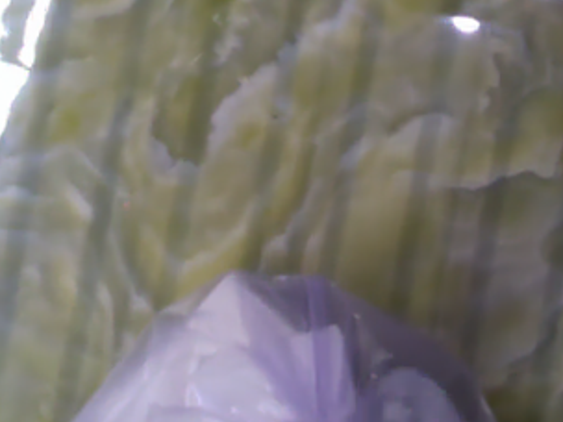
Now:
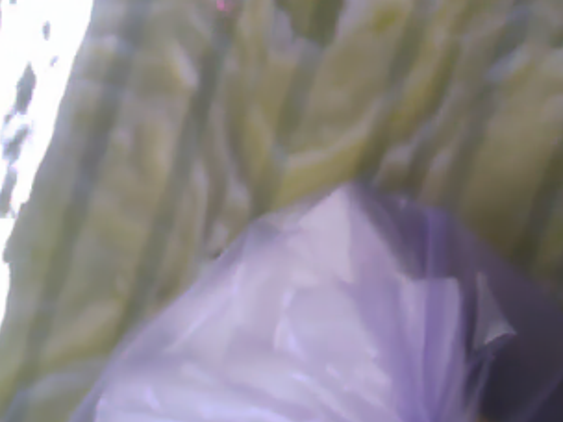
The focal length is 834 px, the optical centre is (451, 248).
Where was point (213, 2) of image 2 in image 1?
[99, 144]
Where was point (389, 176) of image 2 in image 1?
[271, 263]
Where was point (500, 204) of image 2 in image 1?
[370, 268]
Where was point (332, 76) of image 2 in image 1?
[210, 189]
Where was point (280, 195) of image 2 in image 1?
[177, 296]
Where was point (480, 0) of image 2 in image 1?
[323, 108]
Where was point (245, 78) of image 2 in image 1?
[134, 203]
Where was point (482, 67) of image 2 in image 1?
[334, 160]
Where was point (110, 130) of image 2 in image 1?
[19, 269]
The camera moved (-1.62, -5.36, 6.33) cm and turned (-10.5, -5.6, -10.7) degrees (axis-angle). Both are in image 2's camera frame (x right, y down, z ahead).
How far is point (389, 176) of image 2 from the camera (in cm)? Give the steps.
Match in image 1: (271, 263)
Lens distortion: small
Without the rotation = (271, 263) rotated by (10.5, 5.6, 10.7) degrees = (367, 84)
Shift in y = 84 - 176 = -92 px
Pixels from centre = 84 - 248 = -164 px
Depth = (focal length * move down - pixels from centre * move ahead) / shift = (834 * (-5.36) - (-164) * 6.33) / (-92) = (-4470.24 - (-1038.12)) / (-92) = -3432.12 / (-92) = 37.3 cm
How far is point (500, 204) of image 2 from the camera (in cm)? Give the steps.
Match in image 1: (370, 268)
Lens distortion: small
Without the rotation = (370, 268) rotated by (10.5, 5.6, 10.7) degrees = (463, 107)
Shift in y = 107 - 204 = -97 px
Pixels from centre = 107 - 248 = -141 px
Depth = (focal length * move down - pixels from centre * move ahead) / shift = (834 * (-5.36) - (-141) * 6.33) / (-97) = (-4470.24 - (-892.53)) / (-97) = -3577.71 / (-97) = 36.9 cm
